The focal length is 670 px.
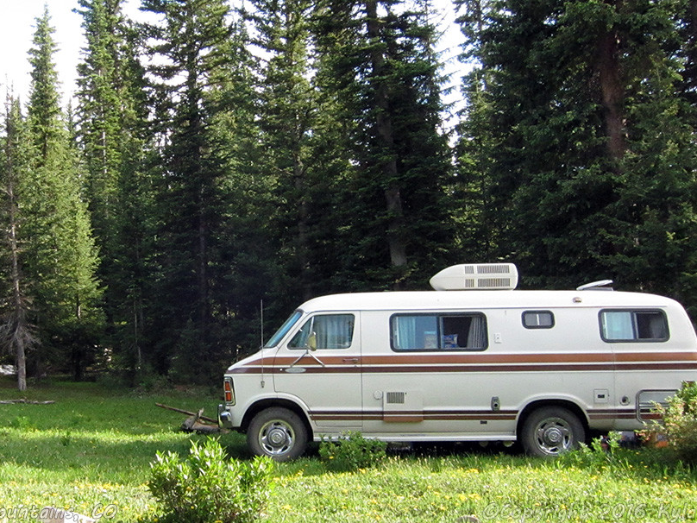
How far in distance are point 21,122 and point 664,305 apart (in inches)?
1289

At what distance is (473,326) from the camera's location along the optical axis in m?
10.5

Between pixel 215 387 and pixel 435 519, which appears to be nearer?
pixel 435 519

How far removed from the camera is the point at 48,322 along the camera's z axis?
113 feet

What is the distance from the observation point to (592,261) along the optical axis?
17.1 metres

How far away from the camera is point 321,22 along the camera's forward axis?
2418 cm

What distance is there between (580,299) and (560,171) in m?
8.59

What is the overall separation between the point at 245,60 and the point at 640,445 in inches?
1093

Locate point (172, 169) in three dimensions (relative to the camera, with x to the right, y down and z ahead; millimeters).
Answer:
(-8297, -4320, 31414)

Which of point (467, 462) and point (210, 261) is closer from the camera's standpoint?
point (467, 462)

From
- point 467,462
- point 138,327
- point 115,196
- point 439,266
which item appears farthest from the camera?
point 115,196

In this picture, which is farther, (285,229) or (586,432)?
(285,229)

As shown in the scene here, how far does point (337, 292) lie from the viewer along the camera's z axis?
24374 mm

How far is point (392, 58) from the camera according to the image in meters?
22.9

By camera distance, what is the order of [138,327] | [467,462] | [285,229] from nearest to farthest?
1. [467,462]
2. [285,229]
3. [138,327]

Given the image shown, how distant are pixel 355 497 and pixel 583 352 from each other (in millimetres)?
4876

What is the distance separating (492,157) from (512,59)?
380 centimetres

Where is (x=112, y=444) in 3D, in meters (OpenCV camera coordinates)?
(-4.60, 3.58, 13.00)

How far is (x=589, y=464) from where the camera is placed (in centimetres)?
866

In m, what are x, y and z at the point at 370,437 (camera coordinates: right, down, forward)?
(0.33, 2.70, 10.32)

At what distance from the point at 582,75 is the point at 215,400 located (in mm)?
17531

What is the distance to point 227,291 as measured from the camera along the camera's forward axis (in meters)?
31.1

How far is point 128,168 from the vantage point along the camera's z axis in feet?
122
